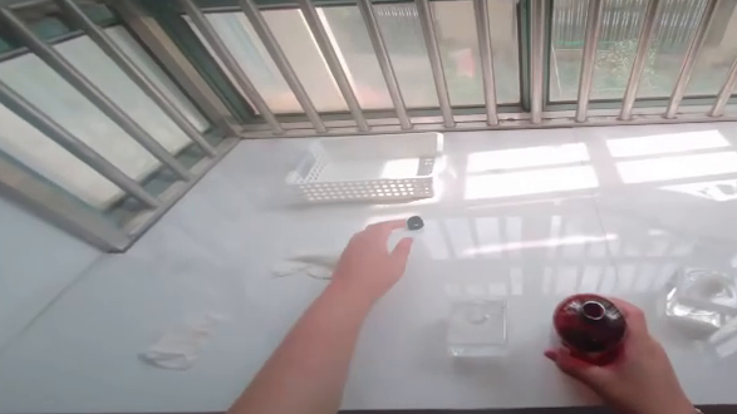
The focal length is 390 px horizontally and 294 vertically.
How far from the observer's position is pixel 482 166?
2.405 ft

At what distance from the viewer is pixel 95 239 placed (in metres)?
0.83

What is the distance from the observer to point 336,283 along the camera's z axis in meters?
0.49

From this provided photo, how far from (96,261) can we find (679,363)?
0.89 metres

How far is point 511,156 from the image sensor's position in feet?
2.39

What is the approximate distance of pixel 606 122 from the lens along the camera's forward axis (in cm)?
72.0

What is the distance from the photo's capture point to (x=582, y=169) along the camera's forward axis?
2.124ft

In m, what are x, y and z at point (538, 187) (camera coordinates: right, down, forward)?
(0.302, -0.045, 0.654)

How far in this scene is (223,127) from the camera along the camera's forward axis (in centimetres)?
104.8

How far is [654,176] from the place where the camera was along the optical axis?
0.58 meters

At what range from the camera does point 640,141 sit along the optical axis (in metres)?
0.65

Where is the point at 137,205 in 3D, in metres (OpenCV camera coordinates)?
(-0.393, -0.011, 0.889)

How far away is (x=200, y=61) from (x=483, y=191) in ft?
2.24

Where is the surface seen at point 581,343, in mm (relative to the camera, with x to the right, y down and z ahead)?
(206, 182, 356)

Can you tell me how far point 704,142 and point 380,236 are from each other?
2.200ft
